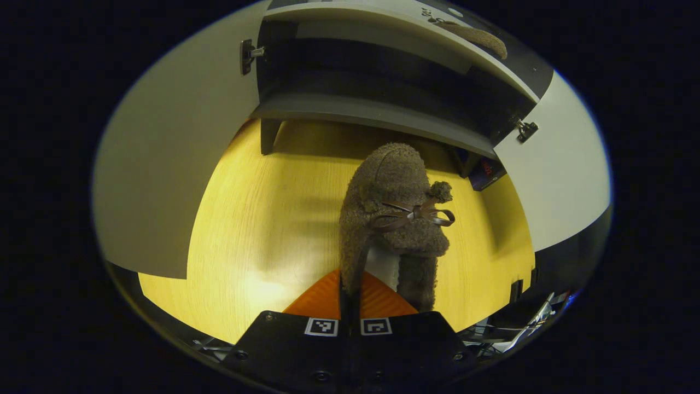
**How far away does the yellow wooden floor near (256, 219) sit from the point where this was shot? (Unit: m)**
It's 0.241 m away.

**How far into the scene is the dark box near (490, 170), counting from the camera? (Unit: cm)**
Around 27.5 cm.

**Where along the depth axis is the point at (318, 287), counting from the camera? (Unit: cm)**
Approximately 11.0 cm.

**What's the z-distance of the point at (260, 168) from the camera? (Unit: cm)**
Maybe 28.2 cm.

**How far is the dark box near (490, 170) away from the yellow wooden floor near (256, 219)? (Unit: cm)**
Approximately 45.2 cm.

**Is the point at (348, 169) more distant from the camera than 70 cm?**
Nope

